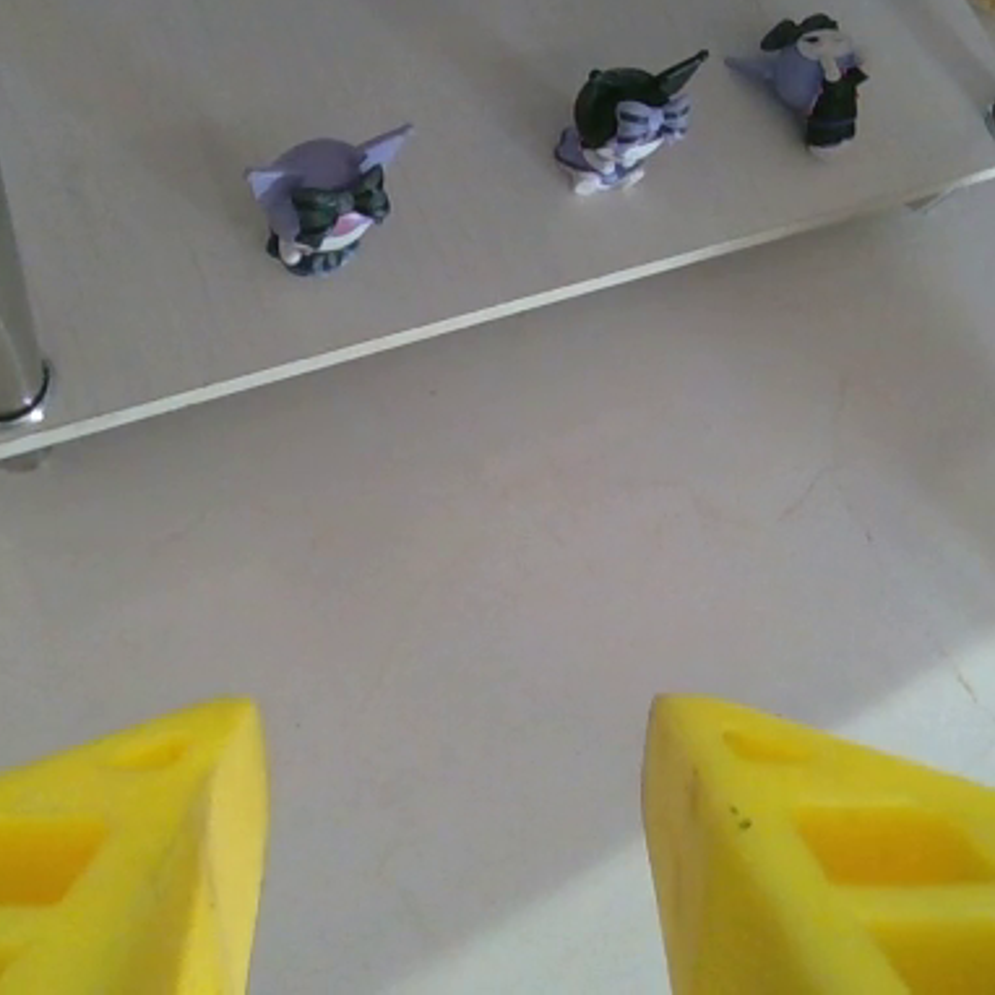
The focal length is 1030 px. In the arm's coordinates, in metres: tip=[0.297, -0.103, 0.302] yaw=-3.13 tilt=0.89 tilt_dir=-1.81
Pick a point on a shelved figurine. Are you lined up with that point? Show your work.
Shelved figurine: pixel (631, 110)
Spot straight below the gripper: (208, 793)
Error right in the image ≈ 0.118 m
Error up in the image ≈ 0.217 m
Image right, in the arm's axes = (cos(yaw), sin(yaw)) = (cos(-3.13), sin(-3.13)) = (-1.000, -0.012)
Image up, in the arm's axes = (-sin(yaw), cos(yaw)) = (0.012, -1.000)
Move = error right · image right + error up · image up = 0.118 · (-1.000, -0.012) + 0.217 · (0.012, -1.000) = (-0.115, -0.218) m
Target = tip + move = (0.297, -0.103) + (-0.115, -0.218) = (0.182, -0.321) m
Distance to move = √((-0.115)² + (-0.218)²) = 0.246 m
Lined up (within 0.02 m)? 0.246 ≥ 0.02, so no
